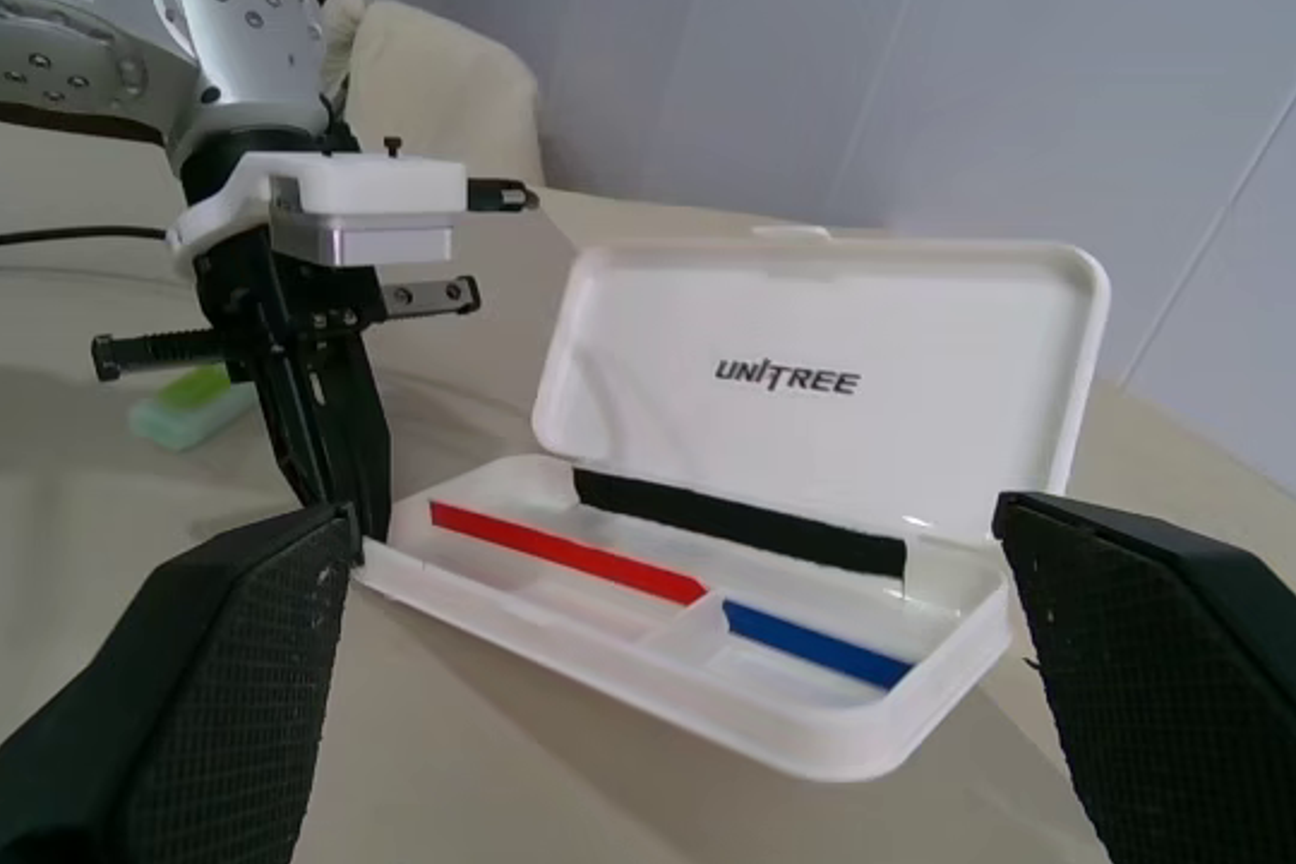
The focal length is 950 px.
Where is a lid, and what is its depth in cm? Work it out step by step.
Pixel: (867, 385)
Endpoints: (804, 515), (832, 241)
Span in pixels = sqrt((832 - 804)^2 + (515 - 241)^2) = 275 px
Actual span: about 9.7 cm
Depth = focal length * actual span / span in pixels = 950 * 9.7 / 275 = 33.5 cm
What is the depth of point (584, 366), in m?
0.40
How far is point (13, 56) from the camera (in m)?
0.28
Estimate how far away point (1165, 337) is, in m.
0.76
